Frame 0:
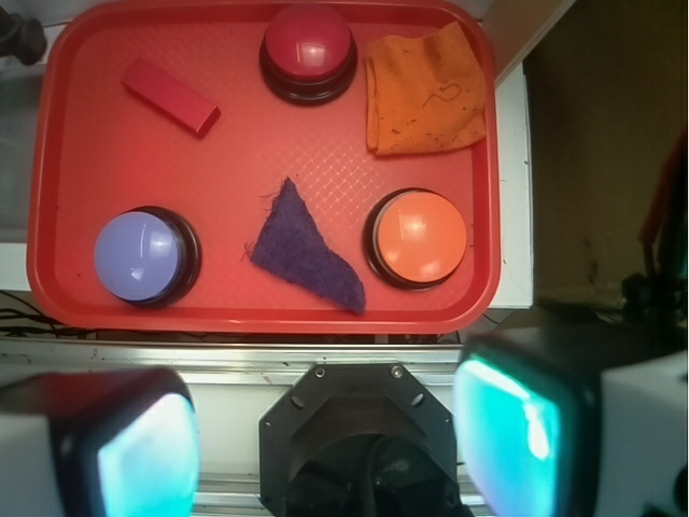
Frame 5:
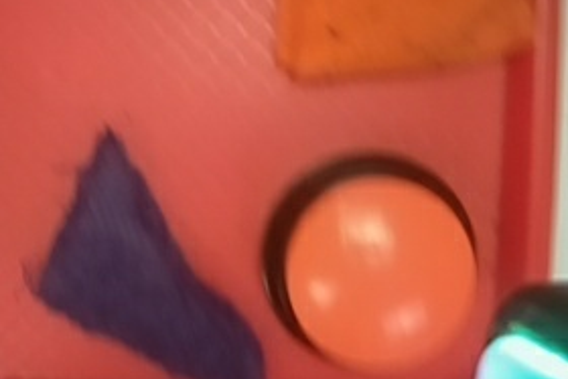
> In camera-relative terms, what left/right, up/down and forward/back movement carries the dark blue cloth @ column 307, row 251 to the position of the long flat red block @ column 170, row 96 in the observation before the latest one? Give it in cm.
Left by 11.6 cm, up by 13.1 cm and forward by 0.8 cm
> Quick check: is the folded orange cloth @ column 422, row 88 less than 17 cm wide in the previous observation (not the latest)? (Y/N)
Y
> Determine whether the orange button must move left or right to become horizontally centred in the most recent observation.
Left
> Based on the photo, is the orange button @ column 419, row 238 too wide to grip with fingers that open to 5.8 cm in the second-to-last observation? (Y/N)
Y
